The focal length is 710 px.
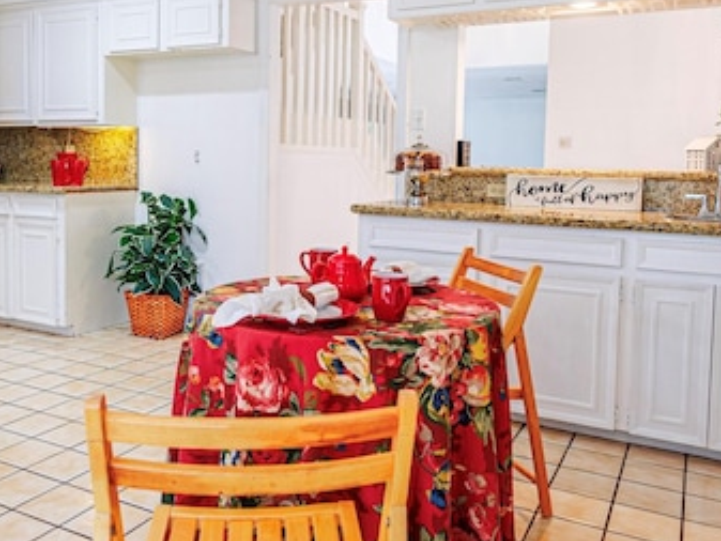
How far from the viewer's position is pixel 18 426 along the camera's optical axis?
315 centimetres

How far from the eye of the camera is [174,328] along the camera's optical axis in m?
4.77

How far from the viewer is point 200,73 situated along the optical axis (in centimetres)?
478

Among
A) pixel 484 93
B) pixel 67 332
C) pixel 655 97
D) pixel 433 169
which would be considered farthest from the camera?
pixel 484 93

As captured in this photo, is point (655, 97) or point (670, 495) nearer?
point (670, 495)

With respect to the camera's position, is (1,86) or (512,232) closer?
(512,232)

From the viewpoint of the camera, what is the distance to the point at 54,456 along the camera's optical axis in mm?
2865

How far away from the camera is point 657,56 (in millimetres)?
5615

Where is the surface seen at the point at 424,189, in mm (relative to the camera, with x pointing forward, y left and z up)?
(3975, -351, 461)

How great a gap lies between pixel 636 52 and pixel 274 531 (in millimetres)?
5340

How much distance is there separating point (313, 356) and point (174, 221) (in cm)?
346

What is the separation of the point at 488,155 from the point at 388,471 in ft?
29.9

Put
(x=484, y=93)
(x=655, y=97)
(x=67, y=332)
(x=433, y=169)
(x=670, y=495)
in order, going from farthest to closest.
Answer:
1. (x=484, y=93)
2. (x=655, y=97)
3. (x=67, y=332)
4. (x=433, y=169)
5. (x=670, y=495)

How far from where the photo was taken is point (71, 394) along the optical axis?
358 cm

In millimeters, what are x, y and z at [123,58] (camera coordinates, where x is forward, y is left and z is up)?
(4784, 1661, 1481)

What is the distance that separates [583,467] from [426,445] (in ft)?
5.49

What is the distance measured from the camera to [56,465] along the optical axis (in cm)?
279

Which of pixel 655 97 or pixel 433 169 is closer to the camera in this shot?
pixel 433 169

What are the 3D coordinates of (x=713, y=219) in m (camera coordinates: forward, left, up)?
(3.18, -1.52, 0.23)

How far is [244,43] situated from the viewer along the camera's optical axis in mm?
4399

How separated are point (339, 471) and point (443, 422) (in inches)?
20.3

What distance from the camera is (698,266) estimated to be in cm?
293

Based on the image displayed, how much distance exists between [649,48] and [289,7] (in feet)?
9.60
